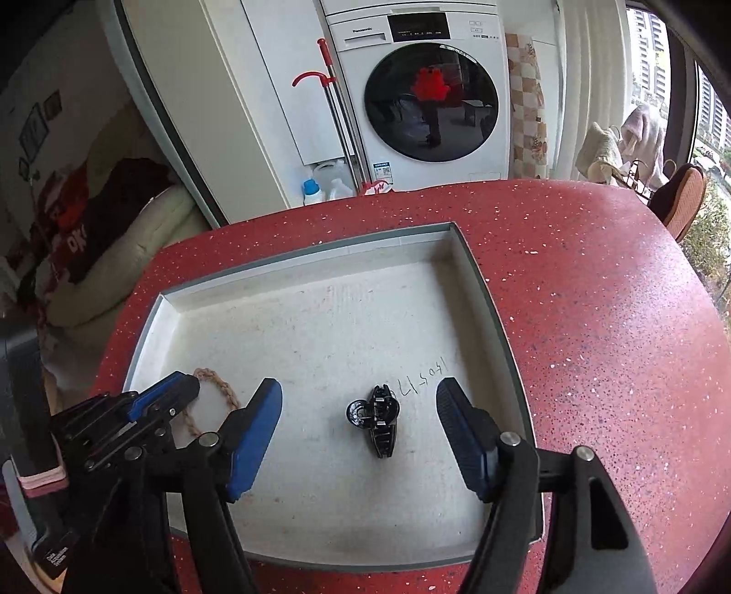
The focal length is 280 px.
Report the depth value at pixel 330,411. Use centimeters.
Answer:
Maybe 16.8 cm.
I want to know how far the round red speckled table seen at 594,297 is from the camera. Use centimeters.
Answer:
Roughly 16.6 cm from the viewpoint.
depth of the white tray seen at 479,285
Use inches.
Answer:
About 6.4 in from the camera.
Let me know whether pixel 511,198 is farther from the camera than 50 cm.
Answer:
no
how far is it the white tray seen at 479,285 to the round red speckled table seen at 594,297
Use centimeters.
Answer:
Somewhere around 11.5 cm.
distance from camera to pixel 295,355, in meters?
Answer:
Close to 0.199 m.
